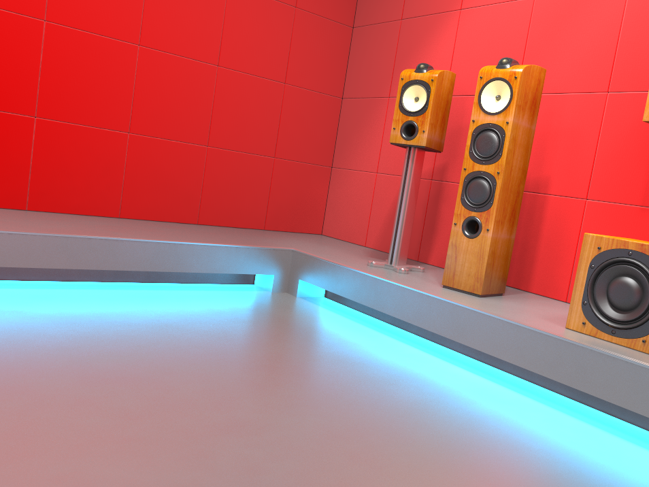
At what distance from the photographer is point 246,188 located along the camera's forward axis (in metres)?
4.03

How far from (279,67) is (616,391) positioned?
9.65ft

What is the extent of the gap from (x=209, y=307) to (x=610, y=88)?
2107 millimetres

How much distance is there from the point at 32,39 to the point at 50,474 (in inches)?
104

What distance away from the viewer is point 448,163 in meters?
3.53

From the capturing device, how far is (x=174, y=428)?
4.88 ft

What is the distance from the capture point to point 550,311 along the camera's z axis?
2.57 m

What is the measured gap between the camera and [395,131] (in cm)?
307

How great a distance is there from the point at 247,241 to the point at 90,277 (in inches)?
34.3

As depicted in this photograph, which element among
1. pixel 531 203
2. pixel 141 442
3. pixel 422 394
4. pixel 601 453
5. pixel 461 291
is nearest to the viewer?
pixel 141 442

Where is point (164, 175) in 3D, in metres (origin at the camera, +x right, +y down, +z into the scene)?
(-0.97, -0.41, 3.68)

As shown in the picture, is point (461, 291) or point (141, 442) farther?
point (461, 291)

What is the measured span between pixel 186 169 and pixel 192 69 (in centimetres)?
60

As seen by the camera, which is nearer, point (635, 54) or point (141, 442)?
point (141, 442)

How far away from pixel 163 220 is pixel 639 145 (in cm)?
262

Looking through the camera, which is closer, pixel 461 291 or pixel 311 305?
pixel 461 291

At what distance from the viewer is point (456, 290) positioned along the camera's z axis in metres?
2.73

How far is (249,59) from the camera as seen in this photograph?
12.7 ft

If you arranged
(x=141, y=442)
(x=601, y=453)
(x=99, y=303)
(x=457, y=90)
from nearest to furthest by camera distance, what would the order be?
(x=141, y=442)
(x=601, y=453)
(x=99, y=303)
(x=457, y=90)

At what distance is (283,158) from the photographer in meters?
4.16

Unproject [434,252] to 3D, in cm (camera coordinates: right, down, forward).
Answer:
(65, 5, 358)

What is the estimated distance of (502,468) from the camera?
154 centimetres

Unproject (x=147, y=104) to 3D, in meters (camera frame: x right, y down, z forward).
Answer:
(-1.04, -0.81, 3.54)
